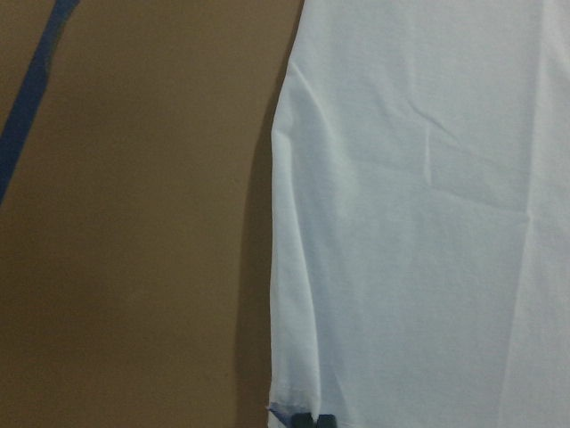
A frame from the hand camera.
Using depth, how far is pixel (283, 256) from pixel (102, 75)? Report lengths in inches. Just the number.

4.7

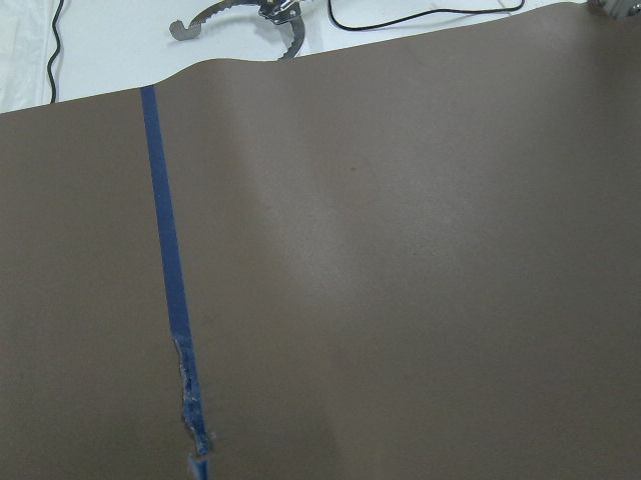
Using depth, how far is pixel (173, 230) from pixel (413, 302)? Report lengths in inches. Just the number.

5.7

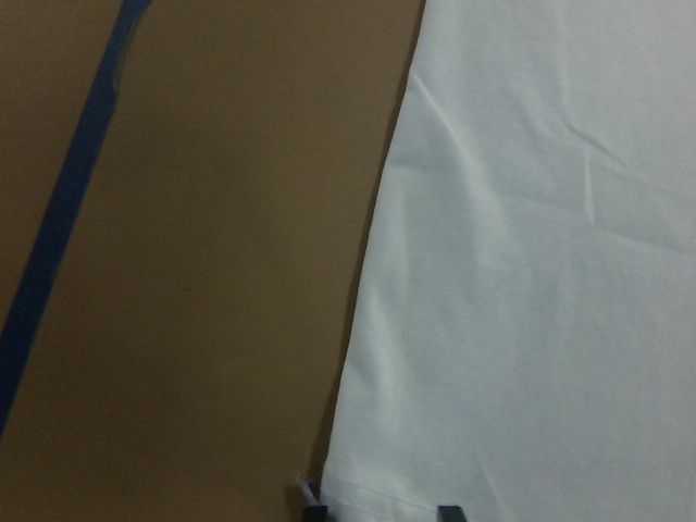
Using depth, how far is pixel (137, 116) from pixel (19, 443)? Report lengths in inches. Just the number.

4.6

